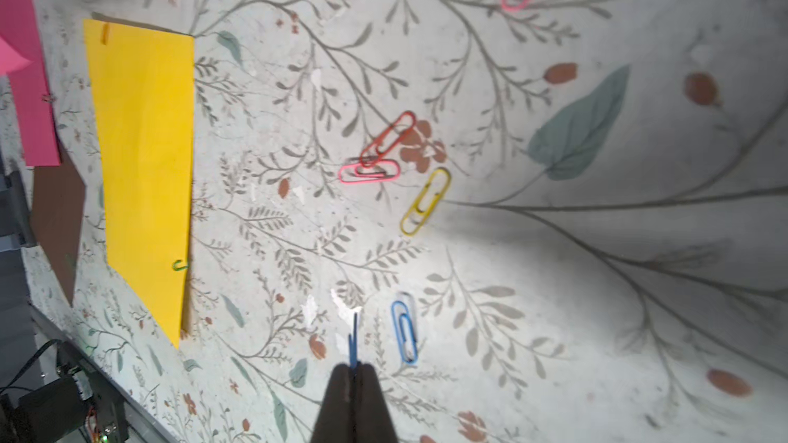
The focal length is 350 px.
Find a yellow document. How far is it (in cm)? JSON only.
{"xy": [138, 61], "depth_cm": 24.4}
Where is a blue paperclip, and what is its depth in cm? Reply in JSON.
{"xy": [403, 319], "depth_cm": 14.9}
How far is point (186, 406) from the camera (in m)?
0.294
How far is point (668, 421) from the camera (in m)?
0.100
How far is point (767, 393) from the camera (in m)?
0.088
